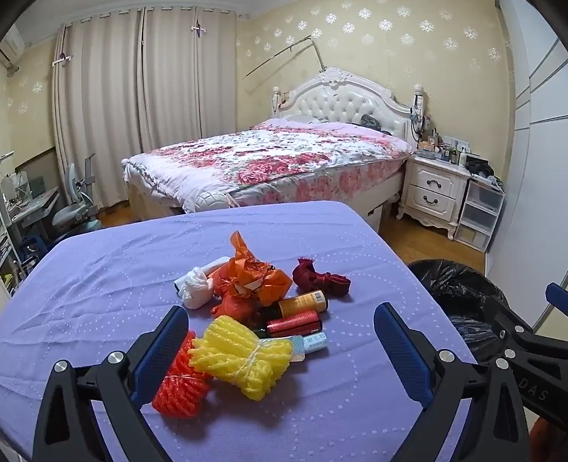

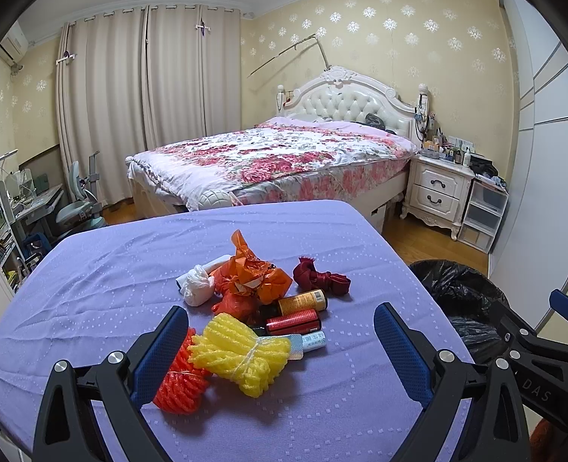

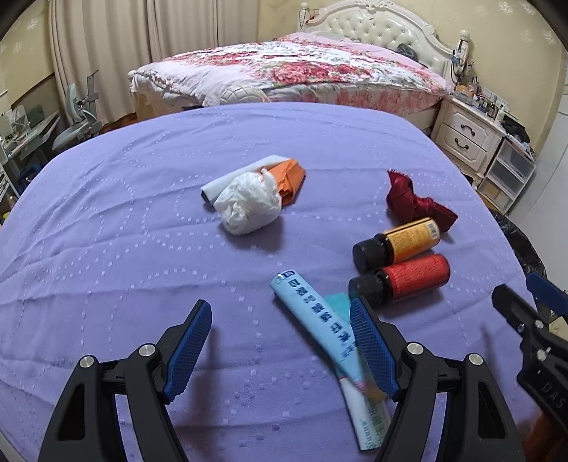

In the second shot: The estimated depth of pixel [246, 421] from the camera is 136mm.
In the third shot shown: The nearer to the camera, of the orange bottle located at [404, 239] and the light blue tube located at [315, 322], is the light blue tube.
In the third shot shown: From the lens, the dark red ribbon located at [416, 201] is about 169mm away.
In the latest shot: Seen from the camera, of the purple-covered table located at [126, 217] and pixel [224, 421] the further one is the purple-covered table located at [126, 217].
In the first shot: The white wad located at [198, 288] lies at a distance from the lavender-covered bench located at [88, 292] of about 214mm.
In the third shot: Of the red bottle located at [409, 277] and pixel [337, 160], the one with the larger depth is pixel [337, 160].
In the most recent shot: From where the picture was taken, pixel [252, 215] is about 147mm away.
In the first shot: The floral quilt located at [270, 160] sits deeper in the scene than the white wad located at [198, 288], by 623mm.
